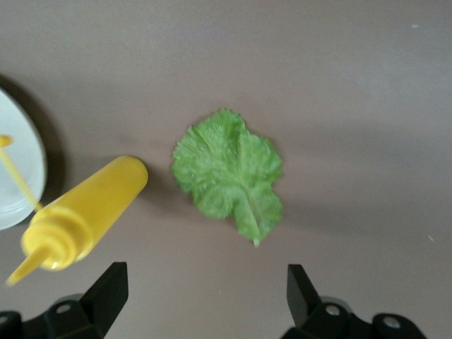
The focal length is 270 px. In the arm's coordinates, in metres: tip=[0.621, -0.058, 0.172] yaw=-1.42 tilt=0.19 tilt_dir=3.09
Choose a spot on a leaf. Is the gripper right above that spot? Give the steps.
Leaf: pixel (228, 166)
Going straight down, the gripper lands at: (222, 182)
Offset right in the picture ≈ 0.007 m
Offset up in the picture ≈ 0.018 m
Picture right, in the arm's axes = (cos(yaw), sin(yaw)) = (cos(-1.42), sin(-1.42)) = (0.150, -0.989)
Picture up, in the arm's axes = (-sin(yaw), cos(yaw)) = (0.989, 0.150)
Move = offset right × picture right + offset up × picture up = 0.007 × (0.150, -0.989) + 0.018 × (0.989, 0.150) = (0.019, -0.004) m
Target = tip + move = (0.621, -0.058) + (0.019, -0.004) = (0.640, -0.062) m
Length of the move = √(0.019² + (-0.004)²) = 0.019 m
Lined up (within 0.02 m)? 0.019 < 0.02, so yes
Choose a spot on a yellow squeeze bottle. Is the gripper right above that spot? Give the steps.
Yellow squeeze bottle: pixel (63, 232)
Going straight down, the gripper lands at: (222, 182)
Offset right in the picture ≈ -0.102 m
Offset up in the picture ≈ 0.012 m, after correcting for the viewing angle (in raw pixels, the point is below the landing spot)
Picture right, in the arm's axes = (cos(yaw), sin(yaw)) = (cos(-1.42), sin(-1.42)) = (0.150, -0.989)
Picture up, in the arm's axes = (-sin(yaw), cos(yaw)) = (0.989, 0.150)
Move = offset right × picture right + offset up × picture up = -0.102 × (0.150, -0.989) + 0.012 × (0.989, 0.150) = (-0.003, 0.103) m
Target = tip + move = (0.621, -0.058) + (-0.003, 0.103) = (0.618, 0.045) m
Length of the move = √((-0.003)² + 0.103²) = 0.103 m
Lined up (within 0.02 m)? 0.103 ≥ 0.02, so no
